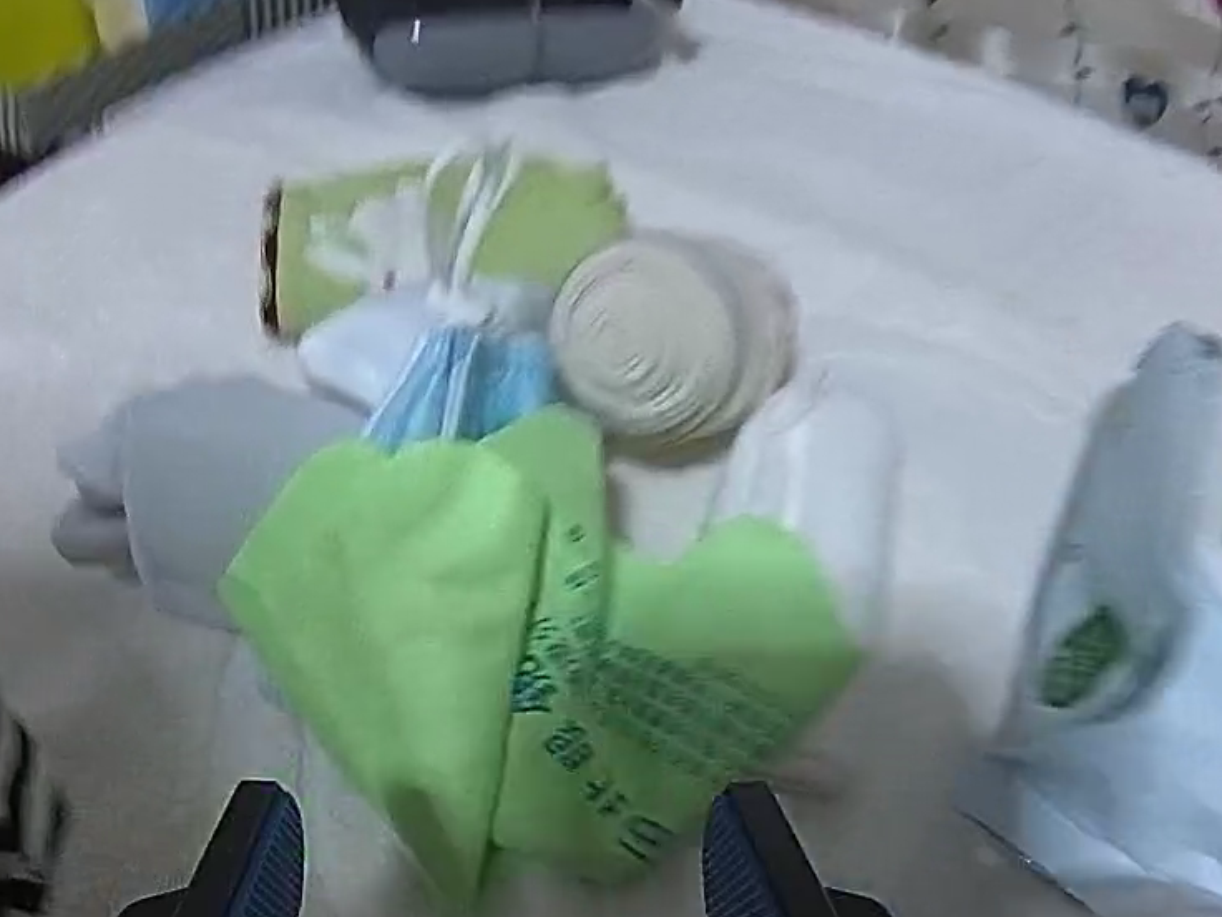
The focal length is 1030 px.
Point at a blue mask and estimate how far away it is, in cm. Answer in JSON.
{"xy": [459, 386], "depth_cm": 18.2}
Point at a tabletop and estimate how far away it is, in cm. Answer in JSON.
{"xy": [998, 218], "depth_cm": 33.7}
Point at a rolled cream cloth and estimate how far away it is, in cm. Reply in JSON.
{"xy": [666, 344], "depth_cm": 20.7}
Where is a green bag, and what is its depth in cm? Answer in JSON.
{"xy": [500, 637], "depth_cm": 17.9}
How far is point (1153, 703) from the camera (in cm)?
13.6
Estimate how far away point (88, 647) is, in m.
0.23
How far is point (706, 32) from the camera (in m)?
0.47
